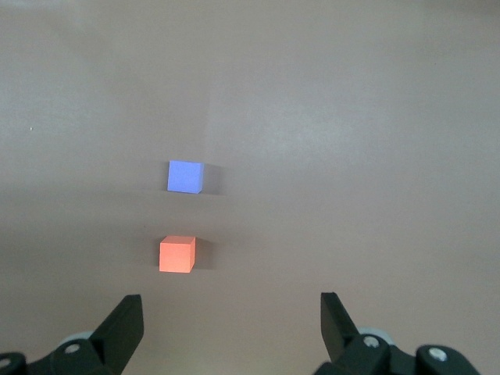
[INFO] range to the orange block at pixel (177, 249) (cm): 61.5
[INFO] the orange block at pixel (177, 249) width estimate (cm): 6.9
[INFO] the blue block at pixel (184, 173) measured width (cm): 6.6
